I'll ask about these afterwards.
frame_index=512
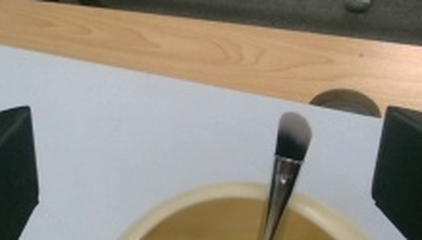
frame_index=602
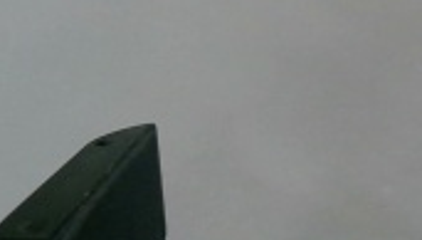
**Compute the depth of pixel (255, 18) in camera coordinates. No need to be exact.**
I'd estimate 17 cm.

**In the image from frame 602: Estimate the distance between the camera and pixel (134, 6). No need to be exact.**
Around 18 cm.

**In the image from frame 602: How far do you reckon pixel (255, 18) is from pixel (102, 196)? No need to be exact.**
I get 10 cm.

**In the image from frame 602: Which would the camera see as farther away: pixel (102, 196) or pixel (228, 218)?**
Pixel (228, 218) is deeper.

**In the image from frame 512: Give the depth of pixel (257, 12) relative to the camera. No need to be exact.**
Pixel (257, 12) sits about 142 cm away.

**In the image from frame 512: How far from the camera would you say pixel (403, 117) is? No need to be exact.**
9 cm.

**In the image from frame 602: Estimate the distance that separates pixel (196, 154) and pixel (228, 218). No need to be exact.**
Approximately 2 cm.

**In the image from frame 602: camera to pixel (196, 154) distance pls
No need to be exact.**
I'd estimate 15 cm.

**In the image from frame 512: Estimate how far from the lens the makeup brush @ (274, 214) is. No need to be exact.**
14 cm from the camera.

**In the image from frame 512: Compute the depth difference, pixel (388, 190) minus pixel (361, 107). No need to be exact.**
Roughly -22 cm.

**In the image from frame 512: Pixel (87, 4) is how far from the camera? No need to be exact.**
About 139 cm.

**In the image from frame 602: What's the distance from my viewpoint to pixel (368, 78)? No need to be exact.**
Around 15 cm.

